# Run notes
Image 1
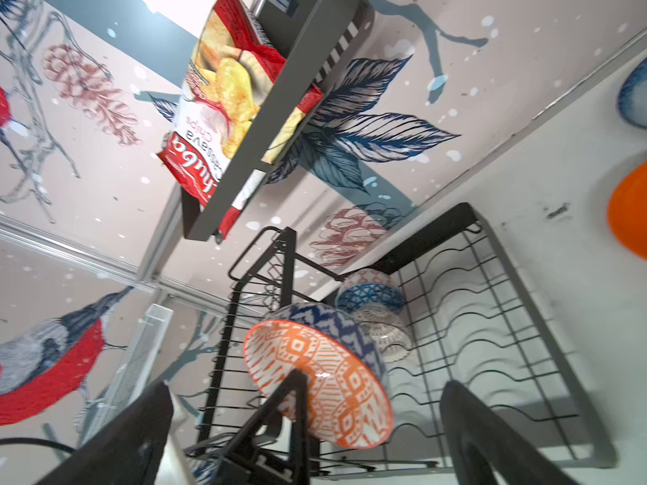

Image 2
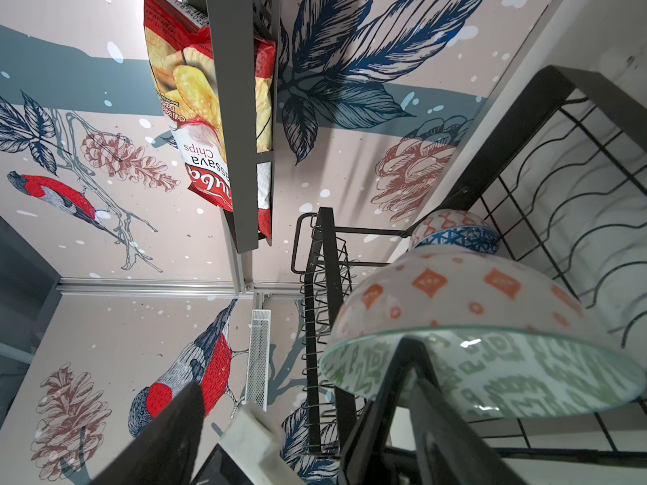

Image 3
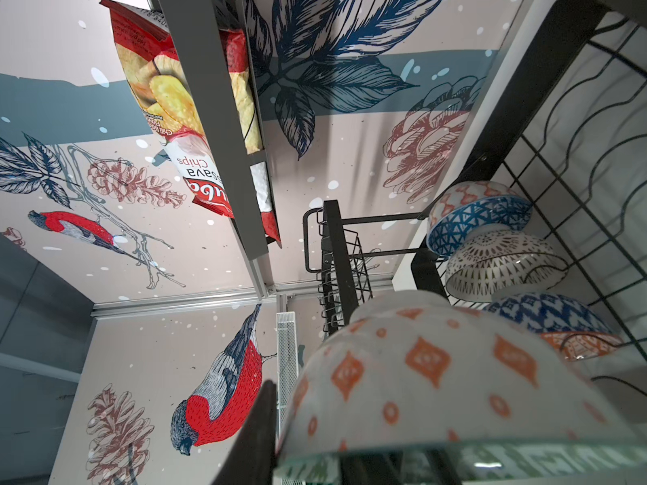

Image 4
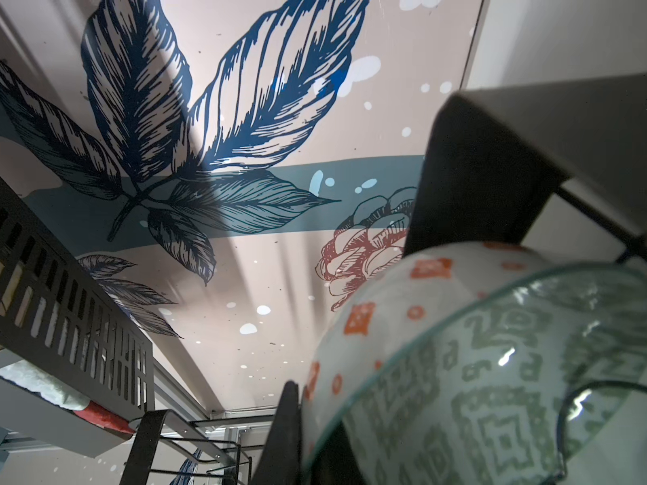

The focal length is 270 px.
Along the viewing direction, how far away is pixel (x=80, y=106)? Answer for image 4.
0.220 m
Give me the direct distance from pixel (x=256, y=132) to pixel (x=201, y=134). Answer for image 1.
0.119 m
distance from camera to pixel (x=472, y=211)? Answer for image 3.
0.316 m
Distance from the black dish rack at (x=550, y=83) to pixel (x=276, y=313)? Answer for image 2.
0.792 m
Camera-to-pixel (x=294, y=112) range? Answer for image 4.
0.240 m
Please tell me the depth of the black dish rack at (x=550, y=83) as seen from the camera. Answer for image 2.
0.278 m
